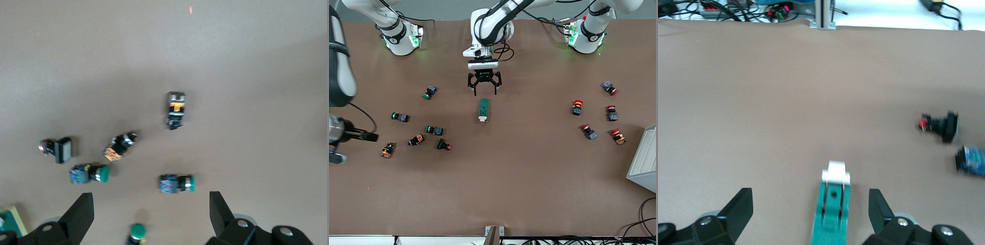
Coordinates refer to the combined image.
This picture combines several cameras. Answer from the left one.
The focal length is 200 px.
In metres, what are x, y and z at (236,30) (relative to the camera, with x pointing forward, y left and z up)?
(0.374, -0.136, 0.177)

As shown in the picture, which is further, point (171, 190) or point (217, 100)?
point (171, 190)

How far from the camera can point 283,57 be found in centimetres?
39.1

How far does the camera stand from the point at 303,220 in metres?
0.517

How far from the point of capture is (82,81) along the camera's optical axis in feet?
1.301

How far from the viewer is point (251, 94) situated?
0.412 metres

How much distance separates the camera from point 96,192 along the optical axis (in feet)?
1.561

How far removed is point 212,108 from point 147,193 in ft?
0.838

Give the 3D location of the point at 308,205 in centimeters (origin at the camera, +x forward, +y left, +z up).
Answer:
(50.2, -36.7, -21.1)

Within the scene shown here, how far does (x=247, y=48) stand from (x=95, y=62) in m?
0.300

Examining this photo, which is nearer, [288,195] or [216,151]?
[216,151]

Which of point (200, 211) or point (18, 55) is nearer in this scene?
point (18, 55)

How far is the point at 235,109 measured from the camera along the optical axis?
421 mm

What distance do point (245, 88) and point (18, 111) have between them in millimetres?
476

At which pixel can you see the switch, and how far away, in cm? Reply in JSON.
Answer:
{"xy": [9, 220], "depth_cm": 46.2}

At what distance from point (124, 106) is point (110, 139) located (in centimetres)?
8.5

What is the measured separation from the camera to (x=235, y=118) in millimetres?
427

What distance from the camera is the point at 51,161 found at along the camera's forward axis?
1.469 feet
